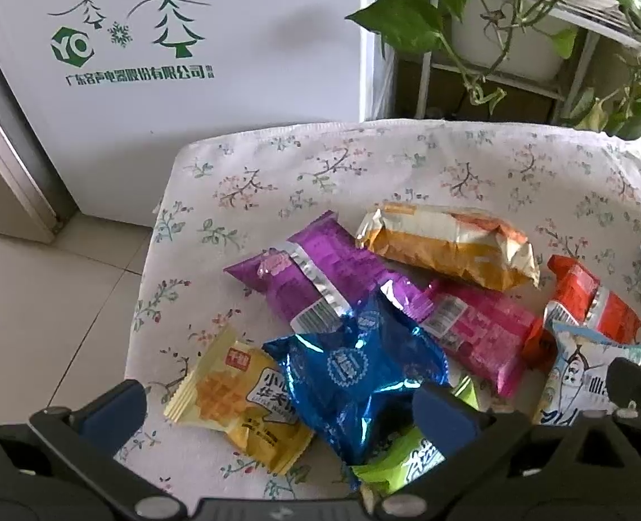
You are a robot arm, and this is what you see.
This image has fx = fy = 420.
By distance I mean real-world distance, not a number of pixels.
distance the spot at (635, 354) to the spot at (230, 335): 244 mm
distance the spot at (438, 371) to the spot at (329, 16): 292 mm
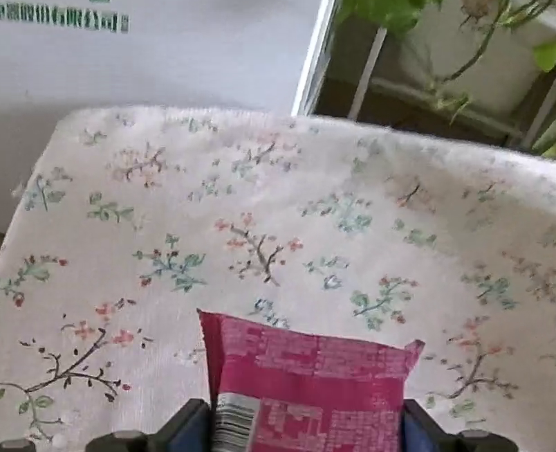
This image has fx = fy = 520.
distance the spot at (116, 18) to the spot at (88, 362): 298 mm
distance the spot at (120, 17) to the spot at (195, 248): 231 mm
